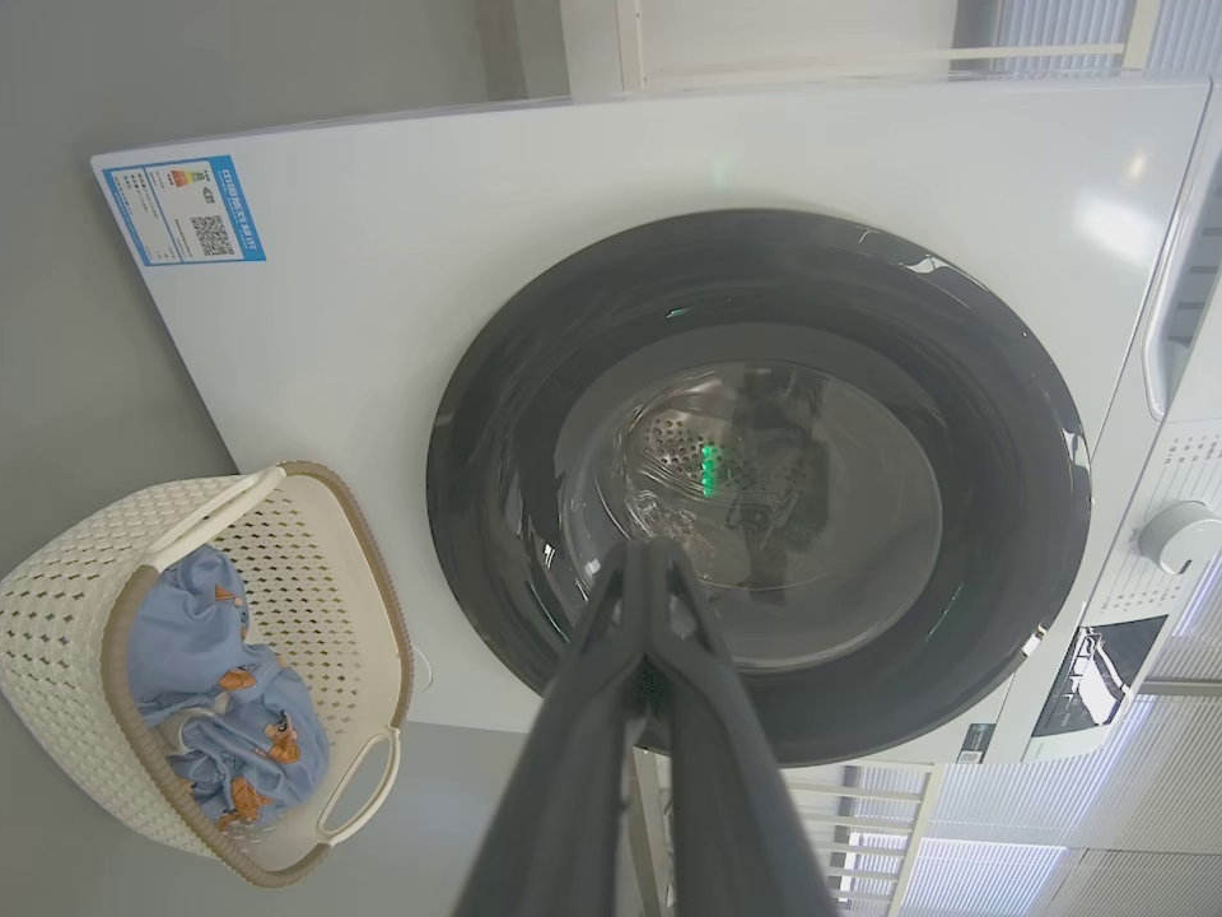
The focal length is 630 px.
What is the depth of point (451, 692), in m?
0.64
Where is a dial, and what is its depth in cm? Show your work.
Location: (1179, 536)
Endpoints: (1155, 563), (1209, 509)
Size in pixels = sqrt((1209 - 1155)^2 + (563 - 509)^2) = 76 px
Physical size ≈ 5.1 cm
Depth = focal length * physical size / size in pixels = 630 * 5.1 / 76 = 42.3 cm
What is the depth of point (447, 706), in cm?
65.5
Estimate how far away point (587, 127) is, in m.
0.35
